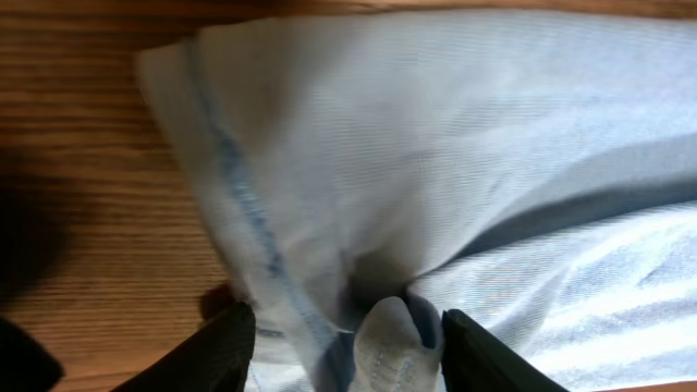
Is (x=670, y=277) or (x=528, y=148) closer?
(x=528, y=148)

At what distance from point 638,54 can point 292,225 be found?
10.4 cm

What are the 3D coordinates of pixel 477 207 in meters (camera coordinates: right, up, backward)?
(0.041, -0.003, -0.115)

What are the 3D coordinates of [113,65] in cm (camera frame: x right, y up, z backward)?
(-5.3, 2.9, -7.9)

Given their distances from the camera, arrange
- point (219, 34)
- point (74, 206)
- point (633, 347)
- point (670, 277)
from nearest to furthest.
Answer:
1. point (219, 34)
2. point (74, 206)
3. point (670, 277)
4. point (633, 347)

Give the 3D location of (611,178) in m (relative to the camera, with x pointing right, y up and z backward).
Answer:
(0.087, 0.006, -0.116)

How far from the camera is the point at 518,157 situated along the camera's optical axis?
106mm

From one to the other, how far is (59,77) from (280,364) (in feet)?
0.383

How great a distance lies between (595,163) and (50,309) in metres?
0.189

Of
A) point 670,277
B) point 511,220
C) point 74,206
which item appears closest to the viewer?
point 74,206

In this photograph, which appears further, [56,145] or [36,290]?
[36,290]

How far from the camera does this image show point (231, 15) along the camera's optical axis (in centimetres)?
7.6

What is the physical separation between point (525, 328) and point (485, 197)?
81mm

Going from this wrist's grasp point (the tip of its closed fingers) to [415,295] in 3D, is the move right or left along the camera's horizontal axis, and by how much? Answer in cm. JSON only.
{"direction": "right", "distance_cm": 2.6}

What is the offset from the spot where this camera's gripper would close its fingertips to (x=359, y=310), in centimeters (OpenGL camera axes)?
(0.5, -0.9, -3.8)

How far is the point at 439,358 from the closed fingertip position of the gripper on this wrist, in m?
0.028

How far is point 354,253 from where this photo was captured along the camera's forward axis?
0.392 feet

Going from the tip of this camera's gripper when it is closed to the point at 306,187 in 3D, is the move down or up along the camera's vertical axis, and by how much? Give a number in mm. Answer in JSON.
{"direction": "up", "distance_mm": 36}

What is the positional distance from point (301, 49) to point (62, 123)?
61 mm

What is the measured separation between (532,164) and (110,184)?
0.123 metres

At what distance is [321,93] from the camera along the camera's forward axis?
0.087 m

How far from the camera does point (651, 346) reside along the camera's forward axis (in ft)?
0.589

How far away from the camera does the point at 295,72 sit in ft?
0.272

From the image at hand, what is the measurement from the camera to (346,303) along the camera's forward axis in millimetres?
131

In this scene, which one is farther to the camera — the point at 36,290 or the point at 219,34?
the point at 36,290

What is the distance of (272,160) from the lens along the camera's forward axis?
0.096 metres

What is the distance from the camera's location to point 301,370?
0.459 ft
